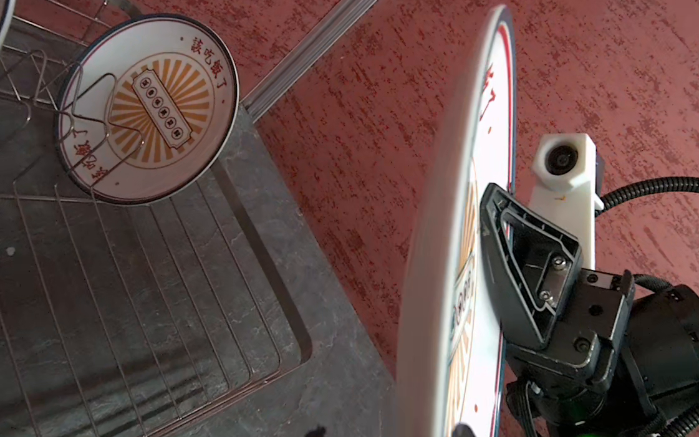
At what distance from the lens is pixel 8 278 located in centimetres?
33.4

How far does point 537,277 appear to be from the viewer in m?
0.216

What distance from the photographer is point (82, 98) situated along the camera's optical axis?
425 mm

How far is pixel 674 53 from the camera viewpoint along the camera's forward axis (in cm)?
57.2

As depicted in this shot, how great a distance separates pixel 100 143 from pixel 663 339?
0.482 metres

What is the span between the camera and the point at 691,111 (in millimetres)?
562

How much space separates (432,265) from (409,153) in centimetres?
69.7

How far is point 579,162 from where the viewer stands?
0.255 m

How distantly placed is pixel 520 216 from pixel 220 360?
34.1 centimetres

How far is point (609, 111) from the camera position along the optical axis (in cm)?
61.0

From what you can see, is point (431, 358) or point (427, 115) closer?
point (431, 358)

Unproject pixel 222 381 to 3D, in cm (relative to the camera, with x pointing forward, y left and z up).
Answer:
(42.8, 12.1, -14.9)

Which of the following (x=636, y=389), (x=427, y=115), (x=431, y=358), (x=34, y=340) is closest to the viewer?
(x=431, y=358)

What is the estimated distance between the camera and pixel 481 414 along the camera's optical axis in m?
0.179

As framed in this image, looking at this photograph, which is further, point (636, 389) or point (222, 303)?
point (222, 303)

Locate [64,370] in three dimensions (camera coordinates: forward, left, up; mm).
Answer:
(328, 205, -103)

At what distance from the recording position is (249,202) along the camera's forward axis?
65.0 centimetres

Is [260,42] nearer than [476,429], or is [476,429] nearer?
[476,429]

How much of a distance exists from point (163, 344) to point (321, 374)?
216 mm

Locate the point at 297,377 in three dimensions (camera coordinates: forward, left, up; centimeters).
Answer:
(51.0, 5.9, -17.6)

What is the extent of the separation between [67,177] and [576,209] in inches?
17.44

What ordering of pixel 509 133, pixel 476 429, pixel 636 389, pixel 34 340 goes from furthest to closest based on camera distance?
pixel 34 340 > pixel 636 389 > pixel 509 133 > pixel 476 429

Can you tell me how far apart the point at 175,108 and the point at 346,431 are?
0.394m
